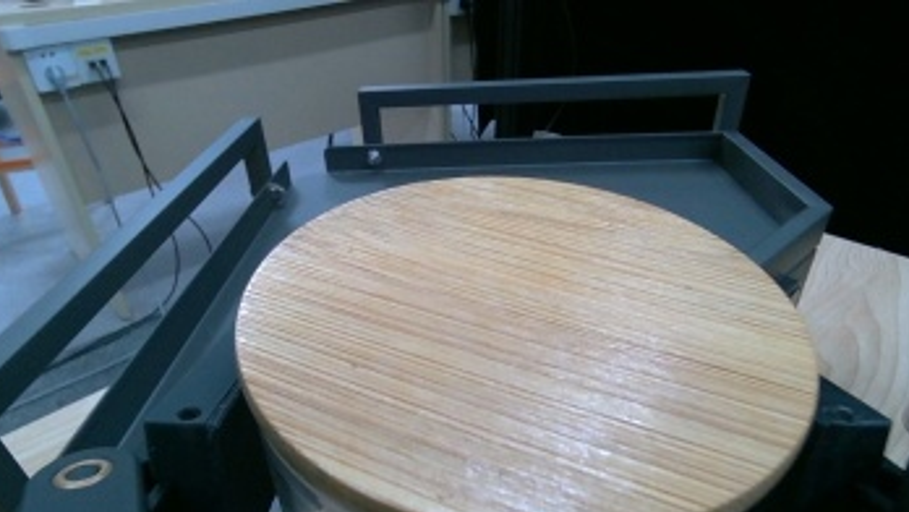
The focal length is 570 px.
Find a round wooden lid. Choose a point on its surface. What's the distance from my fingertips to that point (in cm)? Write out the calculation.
Where the fingertips would meet: pixel (478, 351), depth ≈ 11.4 cm
Round wooden lid: pixel (528, 359), depth ≈ 6.7 cm
Ahead = object depth - fingertip depth = 6.7 - 11.4 = -4.7 cm
Right of the fingertips ≈ 0.2 cm
Down from the fingertips ≈ -0.2 cm
Straight-line distance = √(ahead² + right² + down²) = √((-4.7)² + 0.2² + (-0.2)²) = 4.7 cm
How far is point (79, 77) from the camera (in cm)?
128.3
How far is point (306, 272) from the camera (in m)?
0.079
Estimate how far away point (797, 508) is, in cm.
7.0
